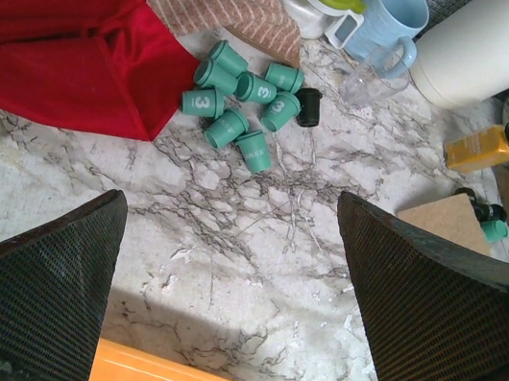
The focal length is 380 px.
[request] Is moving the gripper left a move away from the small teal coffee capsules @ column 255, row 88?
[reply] Yes
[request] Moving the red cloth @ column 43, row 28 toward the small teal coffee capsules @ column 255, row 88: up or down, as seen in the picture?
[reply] Down
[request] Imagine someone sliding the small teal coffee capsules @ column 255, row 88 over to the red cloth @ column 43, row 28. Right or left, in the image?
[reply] Left
